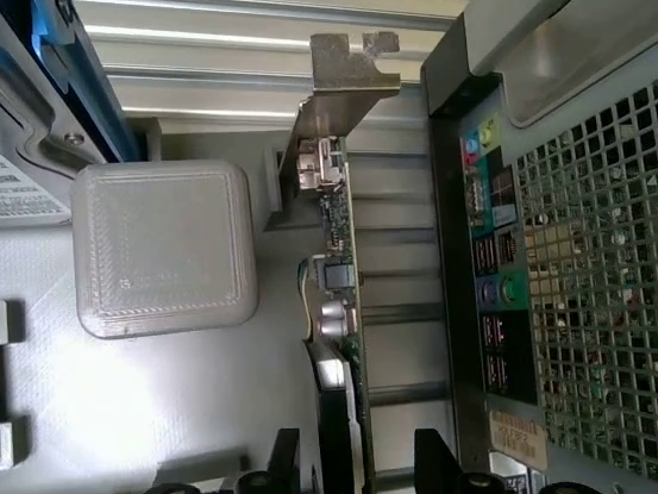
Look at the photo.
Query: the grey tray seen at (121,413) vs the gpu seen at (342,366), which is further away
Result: The grey tray is further away.
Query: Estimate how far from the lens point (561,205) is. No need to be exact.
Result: Around 165 millimeters.
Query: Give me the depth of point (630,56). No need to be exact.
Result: That's 137 millimeters.
